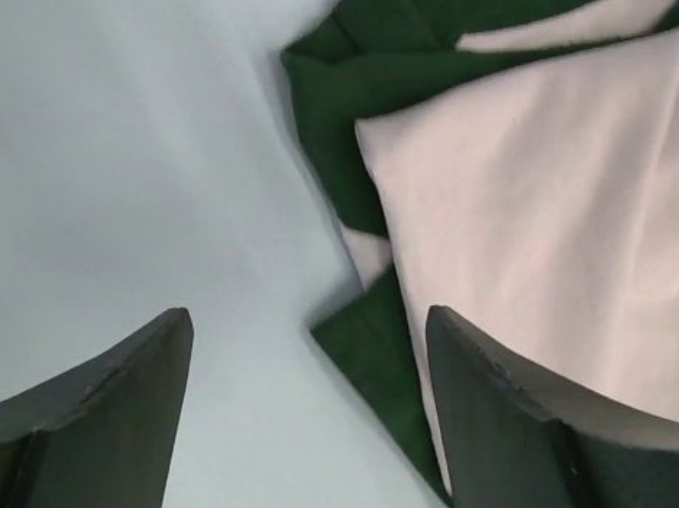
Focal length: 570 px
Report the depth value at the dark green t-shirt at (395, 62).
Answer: about 22.4 cm
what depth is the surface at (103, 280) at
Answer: about 19.8 cm
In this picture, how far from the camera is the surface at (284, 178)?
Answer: about 21.6 cm
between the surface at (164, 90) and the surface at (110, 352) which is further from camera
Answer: the surface at (164, 90)
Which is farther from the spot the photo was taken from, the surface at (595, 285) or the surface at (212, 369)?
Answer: the surface at (595, 285)
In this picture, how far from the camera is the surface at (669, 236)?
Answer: about 27.2 cm
